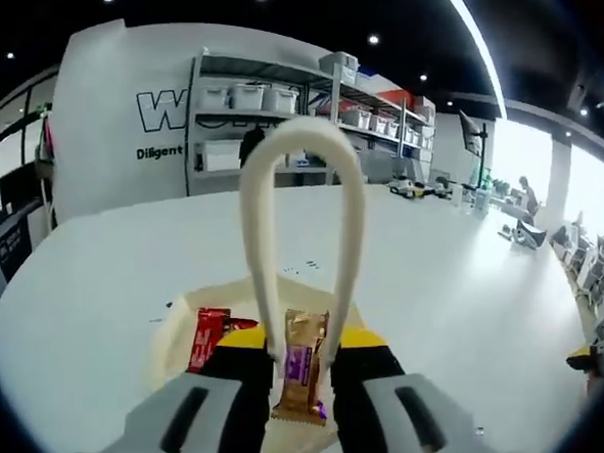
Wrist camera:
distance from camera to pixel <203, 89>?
Approx. 139.6 centimeters

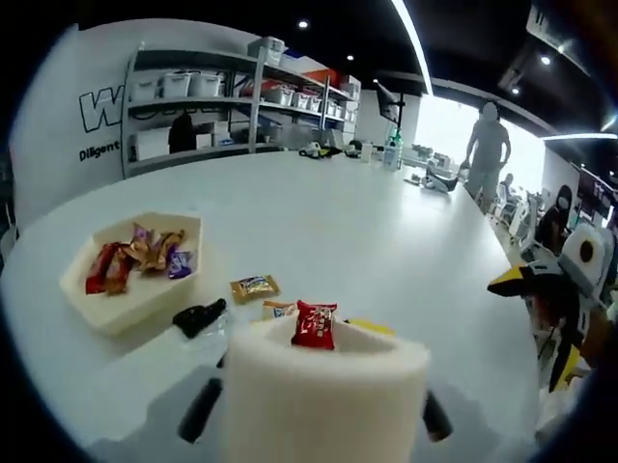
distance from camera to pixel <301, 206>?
Approx. 39.6 centimeters

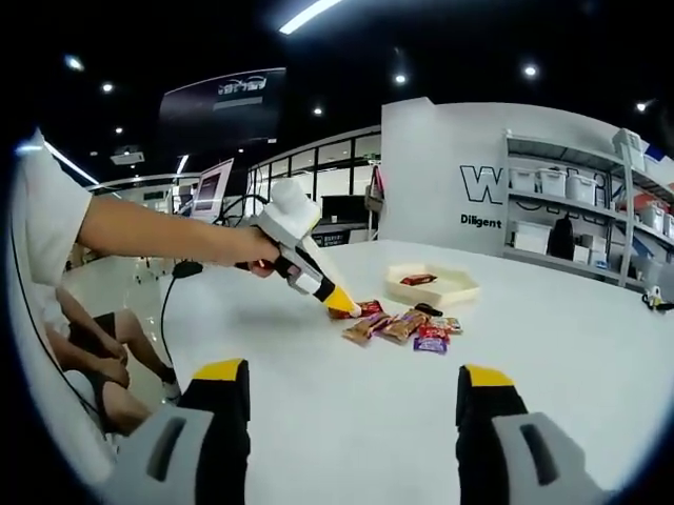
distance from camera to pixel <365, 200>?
Approx. 266.1 centimeters

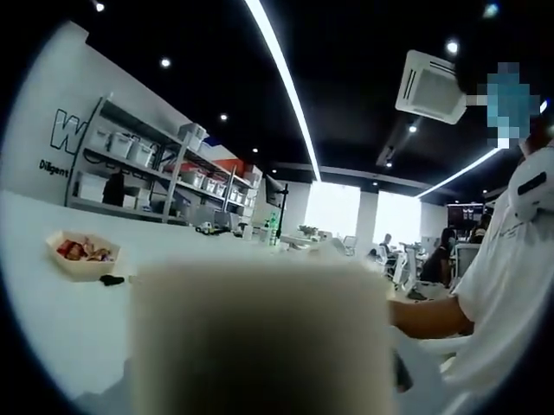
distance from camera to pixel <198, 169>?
Approx. 343.0 centimeters

